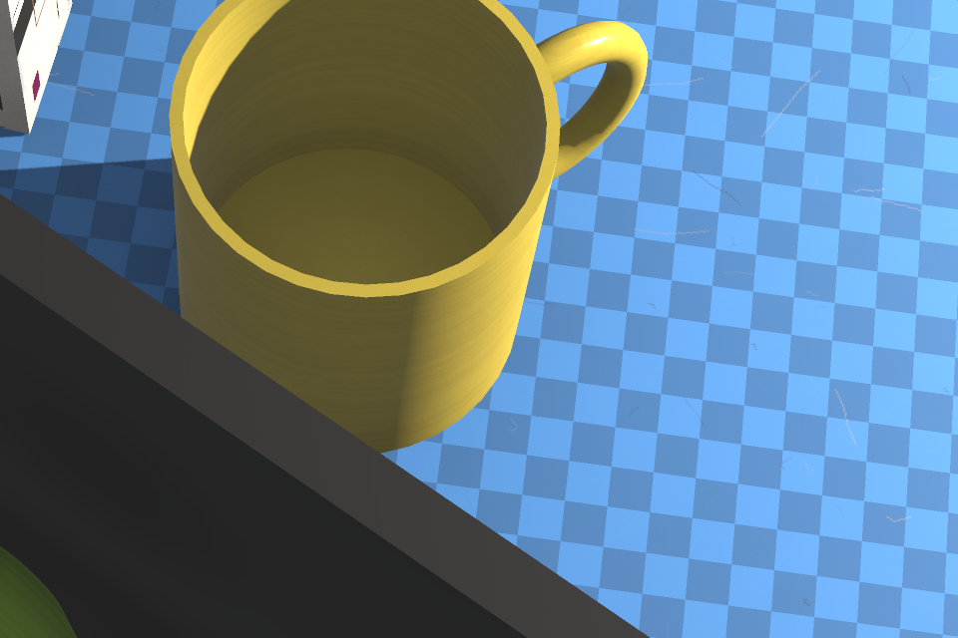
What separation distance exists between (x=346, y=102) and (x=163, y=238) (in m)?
0.059

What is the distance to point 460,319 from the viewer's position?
0.585m

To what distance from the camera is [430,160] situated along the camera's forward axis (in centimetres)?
67.0

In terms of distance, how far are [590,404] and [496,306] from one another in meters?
0.068

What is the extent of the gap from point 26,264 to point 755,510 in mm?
237

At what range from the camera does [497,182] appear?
2.121ft

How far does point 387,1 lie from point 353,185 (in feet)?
0.250

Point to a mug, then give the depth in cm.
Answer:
(376, 192), 67.0 cm

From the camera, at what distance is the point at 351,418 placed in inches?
24.50

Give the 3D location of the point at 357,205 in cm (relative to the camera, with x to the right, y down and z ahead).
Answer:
(-3.1, -2.9, 66.8)

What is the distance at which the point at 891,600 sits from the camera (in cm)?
64.2

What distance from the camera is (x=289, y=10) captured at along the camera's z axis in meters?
0.602

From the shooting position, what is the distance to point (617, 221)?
2.221 feet

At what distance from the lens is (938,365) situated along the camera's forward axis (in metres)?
0.668

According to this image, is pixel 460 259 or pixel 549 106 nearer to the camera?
pixel 549 106

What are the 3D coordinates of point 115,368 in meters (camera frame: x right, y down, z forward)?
(-0.066, 0.009, 0.475)

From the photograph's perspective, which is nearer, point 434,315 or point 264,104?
point 434,315

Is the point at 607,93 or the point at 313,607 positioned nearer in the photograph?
the point at 313,607
